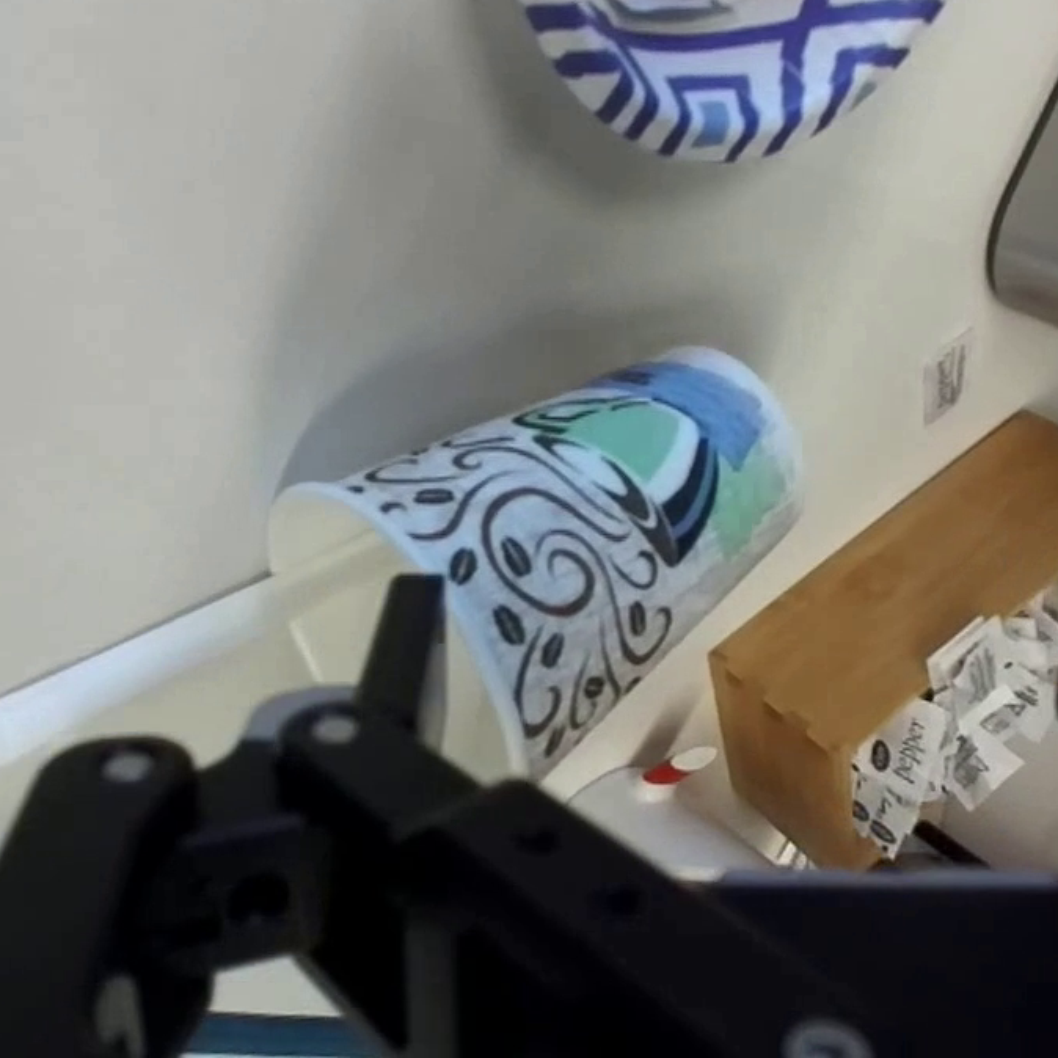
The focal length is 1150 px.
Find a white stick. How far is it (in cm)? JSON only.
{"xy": [55, 702], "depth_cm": 25.4}
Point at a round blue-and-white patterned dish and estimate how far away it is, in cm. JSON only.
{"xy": [718, 87], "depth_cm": 25.2}
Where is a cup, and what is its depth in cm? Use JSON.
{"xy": [598, 506], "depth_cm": 24.0}
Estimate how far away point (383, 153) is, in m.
0.240
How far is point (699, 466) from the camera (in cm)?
25.9
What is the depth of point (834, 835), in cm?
40.8
